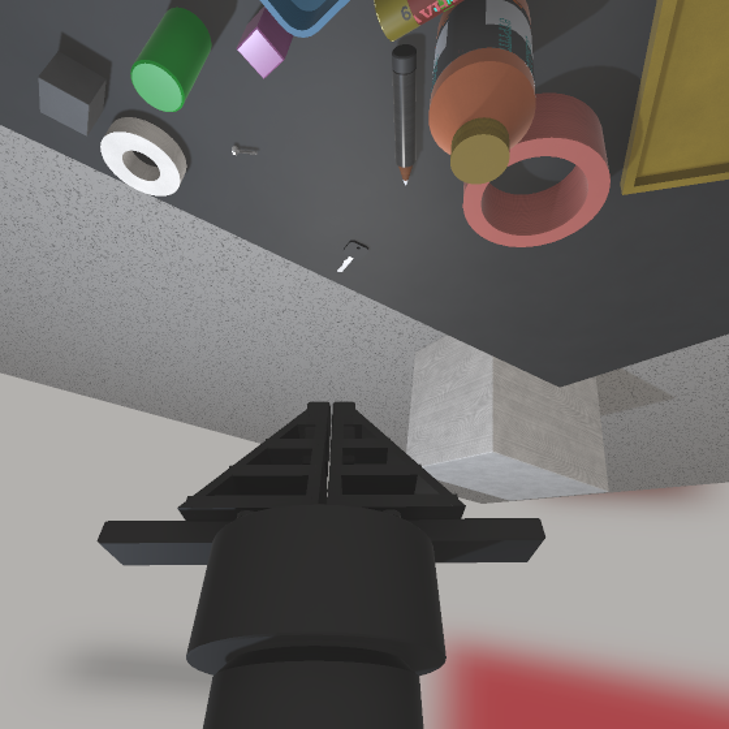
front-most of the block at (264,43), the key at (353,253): The block
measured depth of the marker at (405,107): 31.2 centimetres
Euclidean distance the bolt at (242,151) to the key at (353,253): 15.1 centimetres
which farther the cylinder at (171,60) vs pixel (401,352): Pixel (401,352)
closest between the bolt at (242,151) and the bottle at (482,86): The bottle
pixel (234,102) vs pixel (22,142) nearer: Pixel (234,102)
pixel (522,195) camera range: 38.5 centimetres
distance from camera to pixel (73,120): 34.0 centimetres
